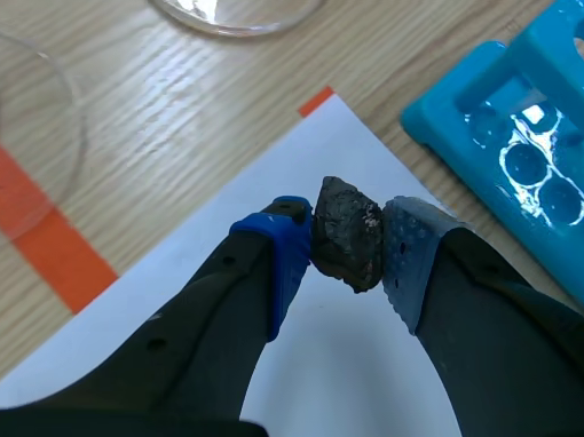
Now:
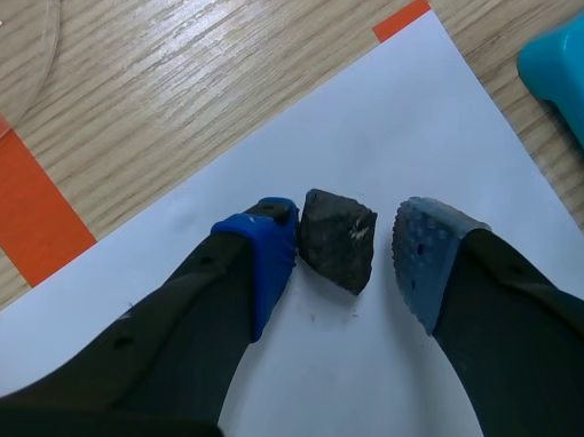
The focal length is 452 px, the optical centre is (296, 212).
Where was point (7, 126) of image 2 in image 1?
[51, 204]
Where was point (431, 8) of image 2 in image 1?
[335, 92]
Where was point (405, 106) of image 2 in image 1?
[326, 159]
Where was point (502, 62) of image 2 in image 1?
[389, 122]
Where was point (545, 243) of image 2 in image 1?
hidden
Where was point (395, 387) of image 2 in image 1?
[347, 359]
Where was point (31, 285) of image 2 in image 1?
[74, 313]
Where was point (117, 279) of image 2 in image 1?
[136, 302]
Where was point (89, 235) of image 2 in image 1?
[113, 273]
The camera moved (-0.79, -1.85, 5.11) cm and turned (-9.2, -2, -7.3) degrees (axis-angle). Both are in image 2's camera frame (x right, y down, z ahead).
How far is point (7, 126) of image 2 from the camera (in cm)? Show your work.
Match in image 1: (51, 204)
Lens distortion: small
Corrected for the turn = (51, 204) rotated by (9.2, 2, 7.3) degrees = (74, 101)
Parallax in x = 74 - 7 = 67 px
Pixels from centre = 74 - 296 = -222 px
Depth = (focal length * move right - pixels from centre * move ahead) / parallax = (452 * (-0.79) - (-222) * 5.11) / 67 = (-357.08 - (-1134.42)) / 67 = 777.34 / 67 = 11.6 cm
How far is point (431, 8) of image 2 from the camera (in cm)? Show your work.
Match in image 1: (335, 92)
Lens distortion: small
Corrected for the turn = (335, 92) rotated by (9.2, 2, 7.3) degrees = (374, 17)
Parallax in x = 374 - 431 = -57 px
Pixels from centre = 374 - 296 = 78 px
Depth = (focal length * move right - pixels from centre * move ahead) / parallax = (452 * (-0.79) - 78 * 5.11) / (-57) = (-357.08 - 398.58) / (-57) = -755.66 / (-57) = 13.3 cm
